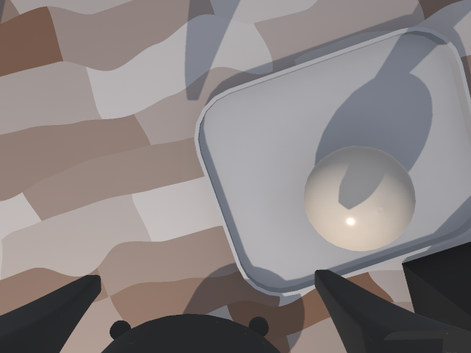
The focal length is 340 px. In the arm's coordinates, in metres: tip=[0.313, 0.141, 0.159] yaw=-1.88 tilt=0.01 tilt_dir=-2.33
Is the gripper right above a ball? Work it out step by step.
Ball: at (359, 198)
Going straight down, the gripper lands at: (214, 224)
Error right in the image ~ 0.082 m
Error up in the image ~ 0.032 m
Image right, in the arm's axes = (cos(yaw), sin(yaw)) = (cos(-1.88), sin(-1.88)) = (-0.304, -0.953)
Image up, in the arm's axes = (-sin(yaw), cos(yaw)) = (0.953, -0.304)
Move = error right * image right + error up * image up = 0.082 * (-0.304, -0.953) + 0.032 * (0.953, -0.304) = (0.006, -0.088) m
New position = tip + move = (0.313, 0.141) + (0.006, -0.088) = (0.319, 0.053) m
Length of the move = sqrt(0.006**2 + (-0.088)**2) = 0.088 m
Lined up (within 0.02 m)? 0.088 >= 0.02, so no
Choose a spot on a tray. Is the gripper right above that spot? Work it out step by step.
Tray: at (322, 115)
Going straight down, the gripper lands at: (214, 224)
Error right in the image ~ 0.079 m
Error up in the image ~ 0.079 m
Image right, in the arm's axes = (cos(yaw), sin(yaw)) = (cos(-1.88), sin(-1.88)) = (-0.304, -0.953)
Image up, in the arm's axes = (-sin(yaw), cos(yaw)) = (0.953, -0.304)
Move = error right * image right + error up * image up = 0.079 * (-0.304, -0.953) + 0.079 * (0.953, -0.304) = (0.051, -0.099) m
New position = tip + move = (0.313, 0.141) + (0.051, -0.099) = (0.364, 0.042) m
Length of the move = sqrt(0.051**2 + (-0.099)**2) = 0.111 m
Lined up (within 0.02 m)? 0.111 >= 0.02, so no
